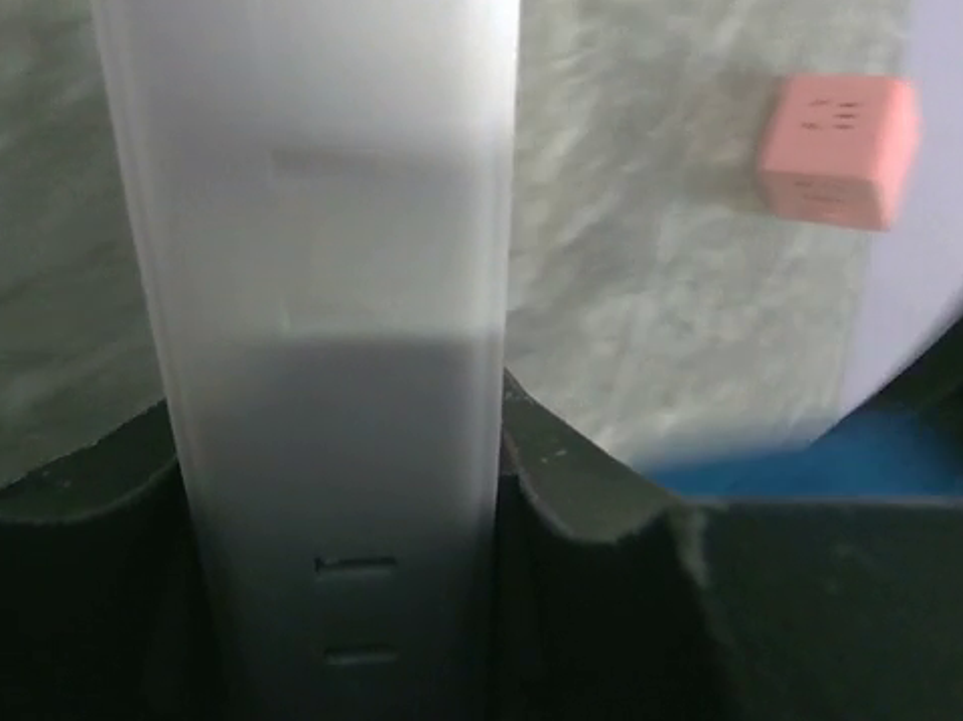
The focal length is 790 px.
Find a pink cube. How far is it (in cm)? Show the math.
Position in the image: (839, 146)
Edge pixels: (763, 137), (911, 158)
Size in the image = sqrt((911 - 763)**2 + (158 - 137)**2) = 149 px
True size ~ 7.4 cm
Distance = focal length * true size / size in the image = 790 * 7.4 / 149 = 39.2 cm
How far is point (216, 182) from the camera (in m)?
0.063
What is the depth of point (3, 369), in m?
0.142
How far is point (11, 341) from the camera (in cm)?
14.2
